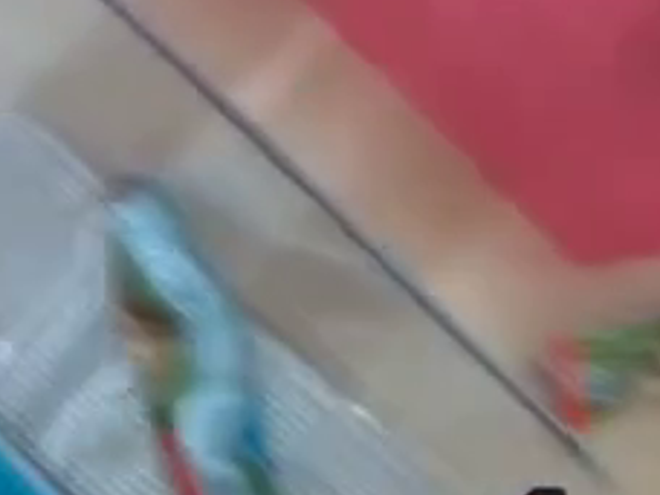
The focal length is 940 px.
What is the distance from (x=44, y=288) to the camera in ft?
1.069

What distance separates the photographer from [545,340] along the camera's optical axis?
33.5 centimetres

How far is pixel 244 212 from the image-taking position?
0.337m

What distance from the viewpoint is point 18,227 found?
33.1 centimetres

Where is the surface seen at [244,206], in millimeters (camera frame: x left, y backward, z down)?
(27, -338, -13)

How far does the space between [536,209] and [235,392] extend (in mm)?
127

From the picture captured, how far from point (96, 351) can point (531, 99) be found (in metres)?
0.179

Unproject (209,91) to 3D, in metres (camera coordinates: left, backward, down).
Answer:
(0.039, -0.348, -0.053)

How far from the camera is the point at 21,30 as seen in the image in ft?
1.149

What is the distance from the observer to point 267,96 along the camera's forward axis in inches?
13.75

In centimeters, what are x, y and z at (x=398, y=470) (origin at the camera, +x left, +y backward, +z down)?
(-2.3, -32.2, 7.7)

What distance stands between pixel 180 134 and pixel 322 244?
0.060 meters

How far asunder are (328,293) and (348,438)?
50 millimetres

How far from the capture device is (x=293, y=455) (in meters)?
0.316

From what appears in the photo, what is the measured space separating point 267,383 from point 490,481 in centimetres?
8.5

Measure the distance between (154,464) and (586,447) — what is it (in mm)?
151

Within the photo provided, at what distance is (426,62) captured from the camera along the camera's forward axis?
0.358 metres

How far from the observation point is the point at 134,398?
31.7 cm
